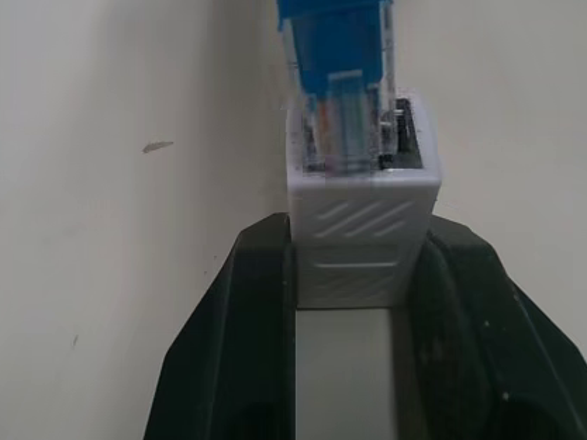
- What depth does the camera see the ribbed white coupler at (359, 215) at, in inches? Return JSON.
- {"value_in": 3.0}
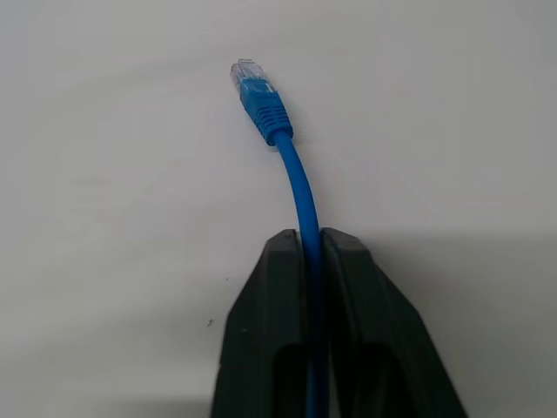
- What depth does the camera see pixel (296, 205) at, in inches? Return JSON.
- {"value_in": 3.7}
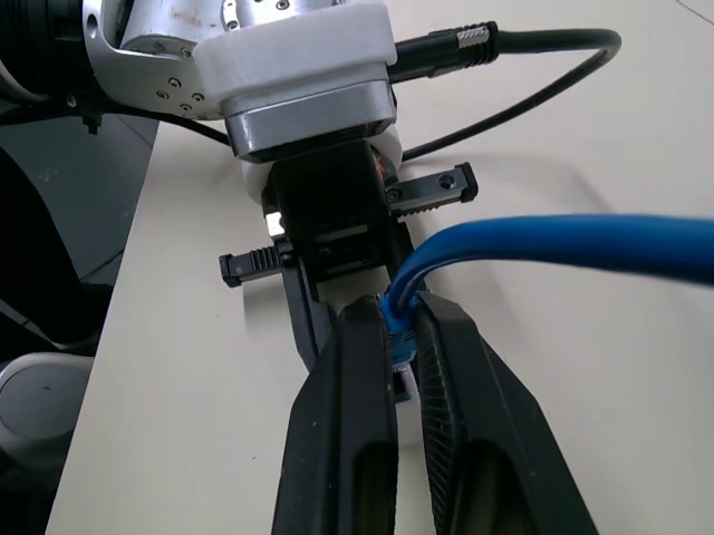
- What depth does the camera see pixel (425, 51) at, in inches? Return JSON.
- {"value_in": 4.6}
